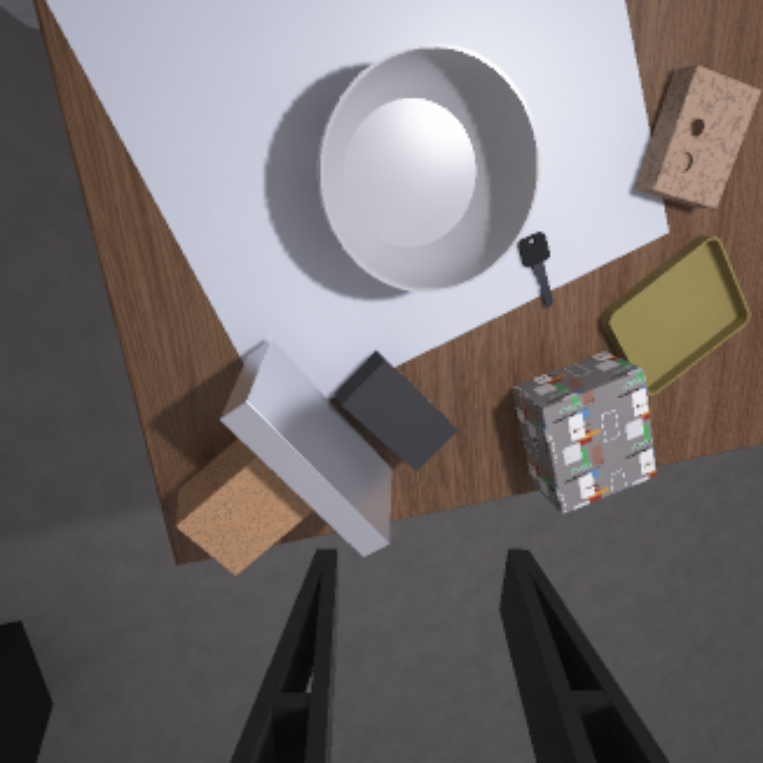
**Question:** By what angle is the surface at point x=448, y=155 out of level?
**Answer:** 0 deg

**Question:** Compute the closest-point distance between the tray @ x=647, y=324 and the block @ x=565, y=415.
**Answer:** 0.7 centimeters

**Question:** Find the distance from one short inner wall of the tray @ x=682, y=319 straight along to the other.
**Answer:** 9.7 centimeters

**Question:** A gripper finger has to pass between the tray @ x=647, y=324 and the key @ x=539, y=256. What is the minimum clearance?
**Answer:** 4.5 centimeters

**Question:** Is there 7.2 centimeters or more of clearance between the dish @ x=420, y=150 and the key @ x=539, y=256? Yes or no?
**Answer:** No

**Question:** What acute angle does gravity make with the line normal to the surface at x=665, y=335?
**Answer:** 0 deg

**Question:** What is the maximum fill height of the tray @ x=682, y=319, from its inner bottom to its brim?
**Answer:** 1.1 centimeters

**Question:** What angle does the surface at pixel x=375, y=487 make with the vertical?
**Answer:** 20 deg

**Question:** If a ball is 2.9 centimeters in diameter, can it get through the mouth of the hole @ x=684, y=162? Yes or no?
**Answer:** No

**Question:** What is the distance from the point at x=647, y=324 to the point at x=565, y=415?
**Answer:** 11.3 centimeters

